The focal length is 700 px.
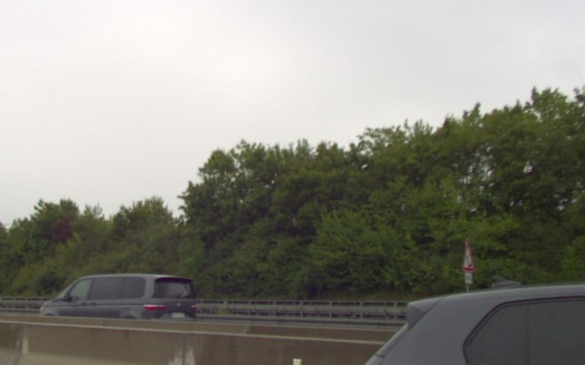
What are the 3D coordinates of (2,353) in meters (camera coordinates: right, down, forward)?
(-4.78, 2.72, 10.73)

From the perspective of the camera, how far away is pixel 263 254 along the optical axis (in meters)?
54.8

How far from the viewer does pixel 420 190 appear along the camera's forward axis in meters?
51.1

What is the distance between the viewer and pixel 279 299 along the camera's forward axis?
4.59 m

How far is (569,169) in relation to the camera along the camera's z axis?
4580 cm

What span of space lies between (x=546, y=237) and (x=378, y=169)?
12.5 metres

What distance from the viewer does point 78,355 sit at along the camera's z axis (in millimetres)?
9718

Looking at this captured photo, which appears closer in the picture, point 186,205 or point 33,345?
point 33,345

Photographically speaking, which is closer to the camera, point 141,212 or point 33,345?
point 33,345

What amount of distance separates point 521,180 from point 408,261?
854cm

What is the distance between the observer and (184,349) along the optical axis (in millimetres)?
8702

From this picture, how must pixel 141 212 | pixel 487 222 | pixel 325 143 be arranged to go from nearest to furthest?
pixel 487 222 < pixel 325 143 < pixel 141 212

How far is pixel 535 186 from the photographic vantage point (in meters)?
45.7

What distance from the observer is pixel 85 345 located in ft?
31.8

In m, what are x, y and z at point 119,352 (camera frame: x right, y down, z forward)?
(-2.40, 2.29, 9.33)

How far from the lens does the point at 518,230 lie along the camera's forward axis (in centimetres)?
4429

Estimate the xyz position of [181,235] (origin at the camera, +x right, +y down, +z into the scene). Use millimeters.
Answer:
(-9976, 4593, 61970)

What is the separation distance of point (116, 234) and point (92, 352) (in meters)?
64.4

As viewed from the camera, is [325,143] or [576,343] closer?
[576,343]

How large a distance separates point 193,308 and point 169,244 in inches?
1965

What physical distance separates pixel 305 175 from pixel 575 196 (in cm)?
1748

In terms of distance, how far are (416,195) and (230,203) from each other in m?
15.8

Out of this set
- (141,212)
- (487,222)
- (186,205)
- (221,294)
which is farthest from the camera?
(141,212)
